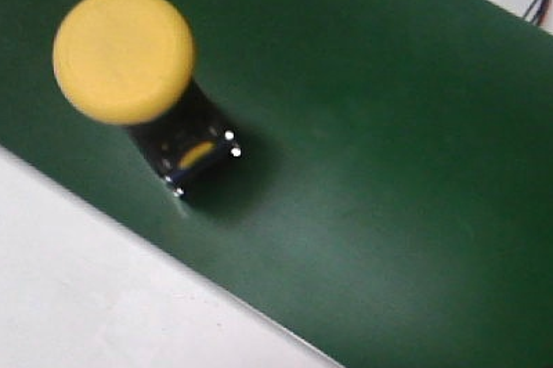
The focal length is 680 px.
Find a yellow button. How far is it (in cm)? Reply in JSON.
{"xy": [123, 57], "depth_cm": 17.4}
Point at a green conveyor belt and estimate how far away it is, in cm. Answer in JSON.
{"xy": [461, 204], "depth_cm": 24.8}
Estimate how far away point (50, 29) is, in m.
0.266
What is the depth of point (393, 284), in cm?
24.3
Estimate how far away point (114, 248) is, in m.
0.319
